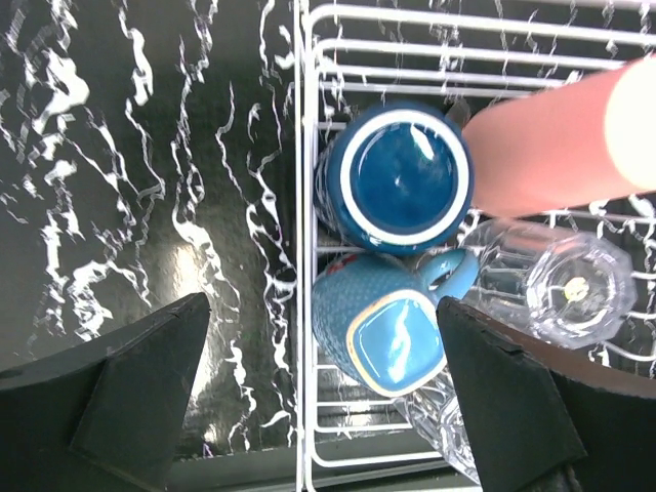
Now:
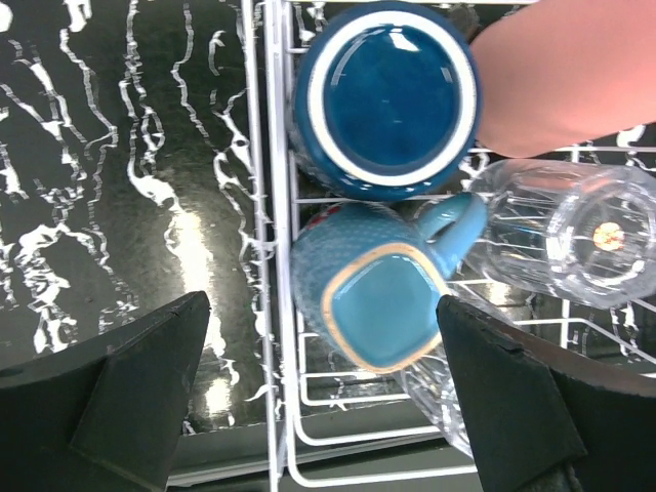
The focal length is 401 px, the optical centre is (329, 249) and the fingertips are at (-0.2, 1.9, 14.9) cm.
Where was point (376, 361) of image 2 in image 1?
[390, 386]
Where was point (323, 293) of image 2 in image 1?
[348, 328]
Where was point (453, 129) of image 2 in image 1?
[451, 201]
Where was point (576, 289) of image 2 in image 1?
[552, 332]
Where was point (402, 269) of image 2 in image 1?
[412, 311]
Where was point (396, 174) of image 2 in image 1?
[405, 234]
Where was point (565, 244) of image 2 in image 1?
[541, 294]
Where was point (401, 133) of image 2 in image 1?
[410, 202]
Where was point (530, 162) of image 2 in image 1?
[515, 223]
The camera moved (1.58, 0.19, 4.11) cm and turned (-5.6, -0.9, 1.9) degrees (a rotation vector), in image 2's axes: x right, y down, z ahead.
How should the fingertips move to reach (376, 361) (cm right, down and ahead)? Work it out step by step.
Same point in image 1: (390, 386)
Lens distortion: small
With the camera's turn undone = (390, 386) rotated by (5.6, 0.9, -1.9) degrees = (398, 342)
Disparity in x = 398 - 376 = 22 px
Pixels from centre = 398 - 329 = 69 px
Depth = (focal length × move right - pixels from centre × move ahead) / disparity = (401 × 1.58 - 69 × 4.11) / 22 = (633.58 - 283.59) / 22 = 349.99 / 22 = 15.9 cm
Right of the camera = (x - centre x) × depth / focal length = (376 - 329) × 15.9 / 401 = 1.9 cm
Down from the camera = (y - centre y) × depth / focal length = (361 - 249) × 15.9 / 401 = 4.4 cm
From the fingertips = (right, down, depth) - fingertips = (1.9, 4.4, 15.9) - (-0.2, 1.9, 14.9) = (2.1, 2.5, 1.0) cm
If I closed now, would that point be between the fingertips? no
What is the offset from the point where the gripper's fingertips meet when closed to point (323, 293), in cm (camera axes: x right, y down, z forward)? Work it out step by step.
Same point in image 1: (348, 328)
Lens distortion: small
With the camera's turn undone = (348, 328) rotated by (5.6, 0.9, -1.9) degrees = (356, 287)
Disparity in x = 356 - 323 = 33 px
Pixels from centre = 356 - 329 = 27 px
Depth = (focal length × move right - pixels from centre × move ahead) / disparity = (401 × 1.58 - 27 × 4.11) / 33 = (633.58 - 110.97) / 33 = 522.61 / 33 = 15.8 cm
Right of the camera = (x - centre x) × depth / focal length = (323 - 329) × 15.8 / 401 = -0.2 cm
Down from the camera = (y - centre y) × depth / focal length = (293 - 249) × 15.8 / 401 = 1.7 cm
From the fingertips = (right, down, depth) - fingertips = (-0.2, 1.7, 15.8) - (-0.2, 1.9, 14.9) = (0.0, -0.2, 0.9) cm
If I closed now, would that point be between the fingertips? maybe
